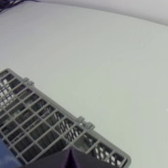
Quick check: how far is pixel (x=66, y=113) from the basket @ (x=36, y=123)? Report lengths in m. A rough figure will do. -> The distance is about 0.03 m.
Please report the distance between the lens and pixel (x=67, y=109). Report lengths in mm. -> Approximately 367 mm.
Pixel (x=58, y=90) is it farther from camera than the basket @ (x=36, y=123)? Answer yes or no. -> Yes.
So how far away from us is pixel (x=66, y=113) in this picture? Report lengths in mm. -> The camera is 200 mm from pixel (x=66, y=113).
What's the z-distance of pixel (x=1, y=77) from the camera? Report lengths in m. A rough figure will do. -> About 0.27 m from the camera.
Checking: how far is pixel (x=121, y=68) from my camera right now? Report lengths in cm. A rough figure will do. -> I'd say 42 cm.
